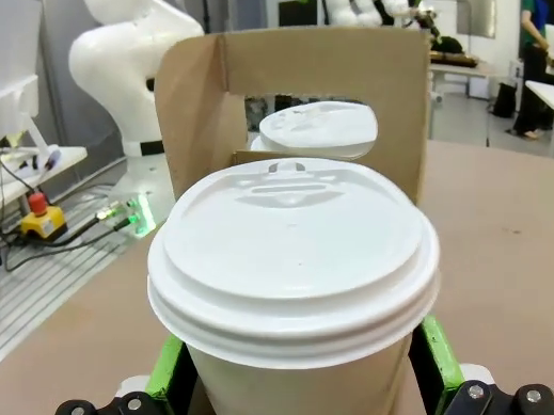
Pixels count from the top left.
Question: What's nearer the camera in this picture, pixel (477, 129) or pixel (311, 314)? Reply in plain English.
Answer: It looks like pixel (311, 314) is nearer.

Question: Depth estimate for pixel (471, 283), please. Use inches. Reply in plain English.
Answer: Its depth is about 13.0 inches.

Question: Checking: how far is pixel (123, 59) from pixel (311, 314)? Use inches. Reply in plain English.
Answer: They're about 23.9 inches apart.

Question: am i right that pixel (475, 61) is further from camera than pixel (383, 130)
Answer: Yep

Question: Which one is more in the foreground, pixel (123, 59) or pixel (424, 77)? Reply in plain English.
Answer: Pixel (424, 77) is closer to the camera.

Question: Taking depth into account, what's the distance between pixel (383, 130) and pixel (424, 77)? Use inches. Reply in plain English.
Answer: I get 1.1 inches.

